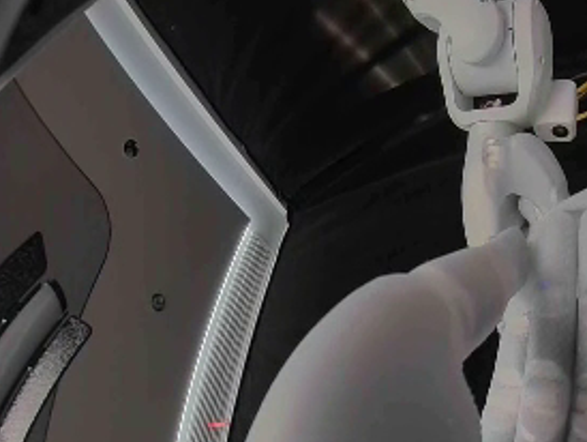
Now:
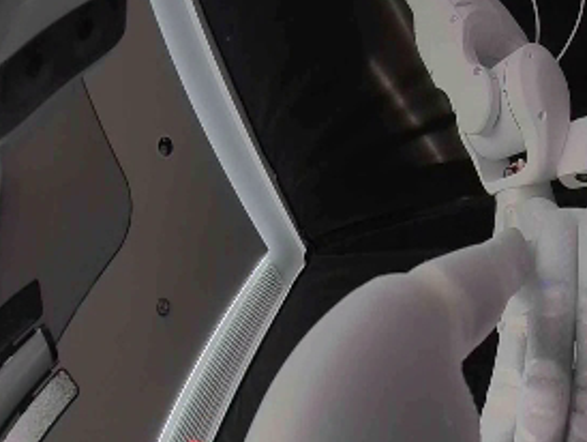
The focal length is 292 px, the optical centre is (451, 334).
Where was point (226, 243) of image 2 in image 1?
[208, 225]
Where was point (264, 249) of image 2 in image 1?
[246, 220]
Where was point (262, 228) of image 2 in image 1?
[241, 201]
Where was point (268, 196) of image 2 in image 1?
[240, 168]
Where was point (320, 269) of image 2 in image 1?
[303, 225]
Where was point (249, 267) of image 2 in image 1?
[234, 241]
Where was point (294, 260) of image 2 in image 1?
[277, 224]
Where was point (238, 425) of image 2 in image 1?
[253, 395]
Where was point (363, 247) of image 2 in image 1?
[343, 187]
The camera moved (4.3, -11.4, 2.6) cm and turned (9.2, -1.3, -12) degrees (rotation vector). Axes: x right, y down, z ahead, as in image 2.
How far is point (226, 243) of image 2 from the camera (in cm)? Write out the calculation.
Same point in image 1: (208, 225)
Lens distortion: too large to triangulate
Estimated depth ≈ 111.9 cm
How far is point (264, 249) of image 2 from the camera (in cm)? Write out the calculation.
Same point in image 1: (246, 220)
Lens distortion: too large to triangulate
Estimated depth ≈ 131.8 cm
